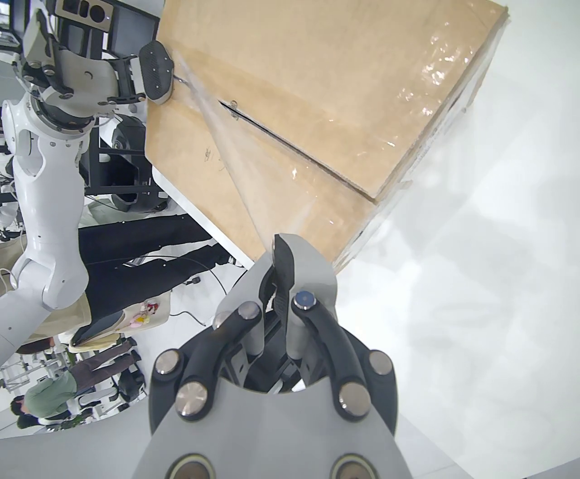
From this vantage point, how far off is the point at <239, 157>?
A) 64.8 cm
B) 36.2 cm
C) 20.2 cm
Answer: C
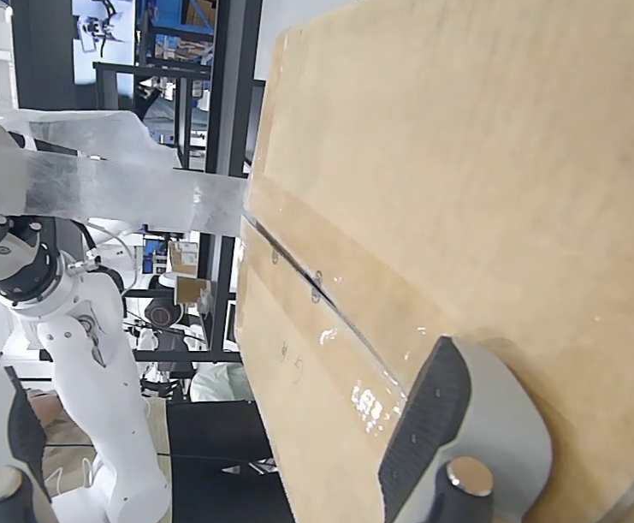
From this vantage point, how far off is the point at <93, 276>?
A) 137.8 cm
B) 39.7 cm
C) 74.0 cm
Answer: B
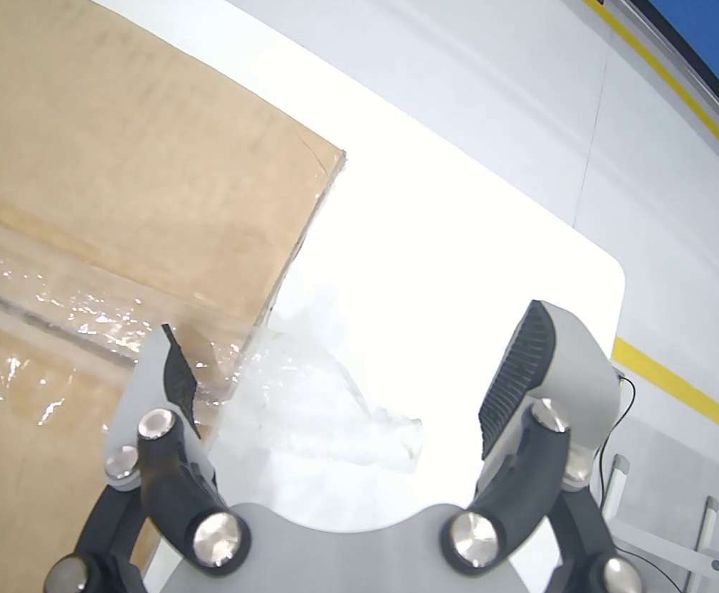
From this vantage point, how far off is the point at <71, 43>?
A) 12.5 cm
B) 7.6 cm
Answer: A
